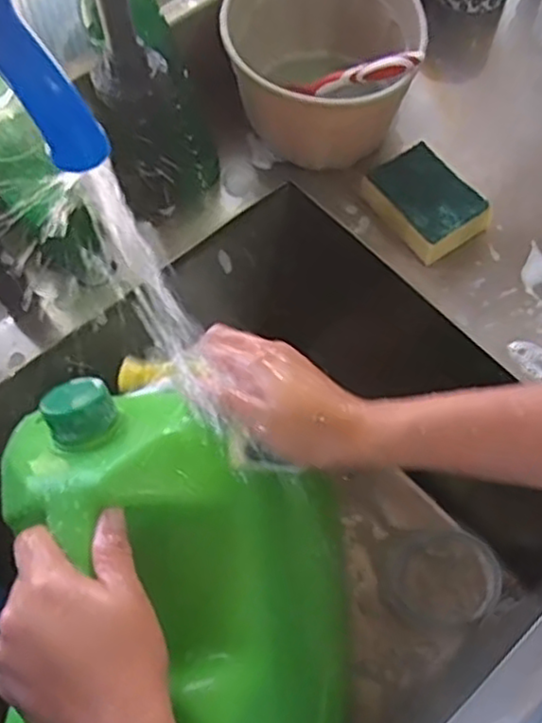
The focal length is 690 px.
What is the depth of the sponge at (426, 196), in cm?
61.8
